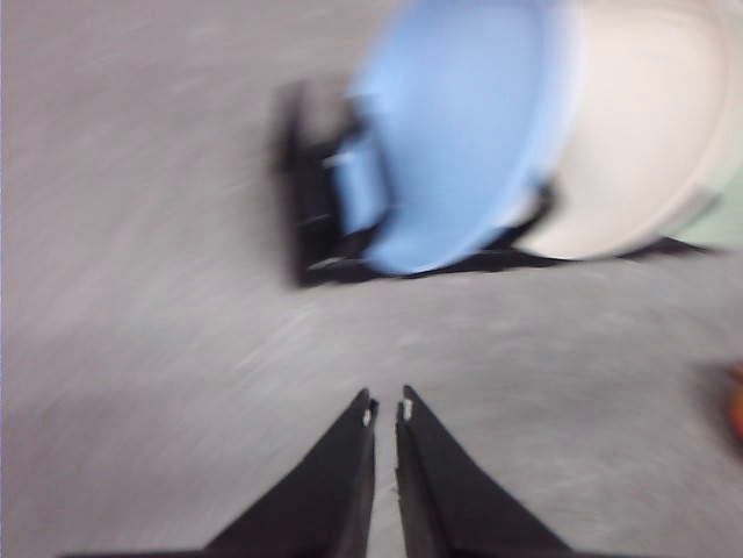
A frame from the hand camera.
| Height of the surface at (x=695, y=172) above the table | 13.5 cm |
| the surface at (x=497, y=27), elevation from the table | 15.3 cm |
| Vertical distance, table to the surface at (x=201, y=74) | 0.0 cm |
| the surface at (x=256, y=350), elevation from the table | 0.0 cm |
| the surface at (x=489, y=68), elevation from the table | 13.7 cm |
